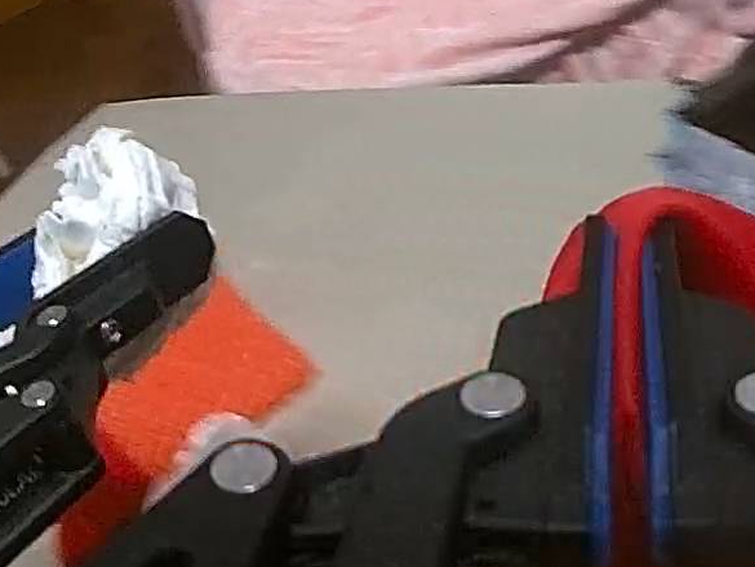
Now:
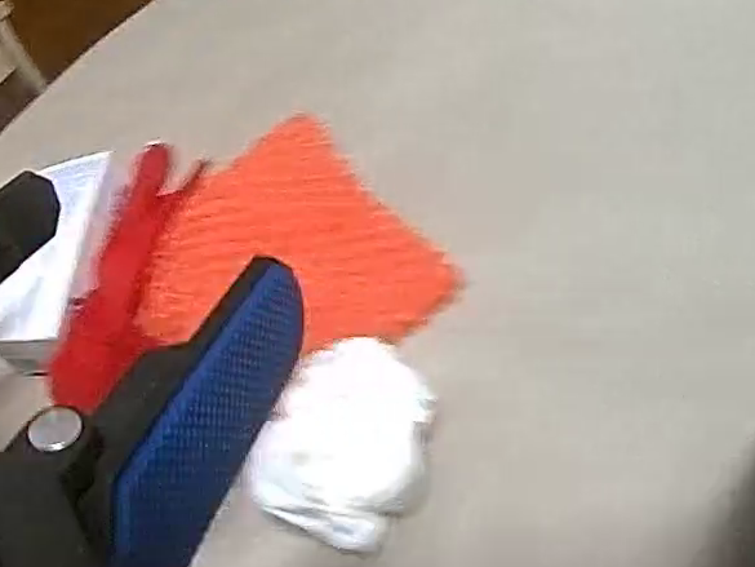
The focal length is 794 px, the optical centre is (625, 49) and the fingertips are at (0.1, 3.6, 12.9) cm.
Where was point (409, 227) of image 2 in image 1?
[277, 329]
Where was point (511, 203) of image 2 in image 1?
[362, 307]
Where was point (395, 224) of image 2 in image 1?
[265, 326]
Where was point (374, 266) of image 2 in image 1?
[246, 359]
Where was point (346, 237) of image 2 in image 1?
[222, 335]
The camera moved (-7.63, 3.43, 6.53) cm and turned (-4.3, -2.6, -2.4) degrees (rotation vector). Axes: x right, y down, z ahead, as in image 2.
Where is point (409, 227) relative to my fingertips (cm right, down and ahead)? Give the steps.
In image 1: (277, 329)
Lens distortion: too large to triangulate
Depth ≈ 30.4 cm
Right of the camera ≈ -8.6 cm
Down from the camera ≈ 7.1 cm
Offset = (right, down, depth) - fingertips = (-8.6, 7.1, 30.4) - (0.1, 3.6, 12.9) = (-8.7, 3.5, 17.5) cm
Is that point where the fingertips would close? no
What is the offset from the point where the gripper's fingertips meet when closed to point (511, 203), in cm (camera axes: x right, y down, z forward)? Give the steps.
In image 1: (362, 307)
Lens distortion: too large to triangulate
Depth ≈ 33.7 cm
Right of the camera ≈ -4.9 cm
Down from the camera ≈ 6.7 cm
Offset = (right, down, depth) - fingertips = (-4.9, 6.7, 33.7) - (0.1, 3.6, 12.9) = (-5.0, 3.1, 20.8) cm
Is that point where the fingertips would close? no
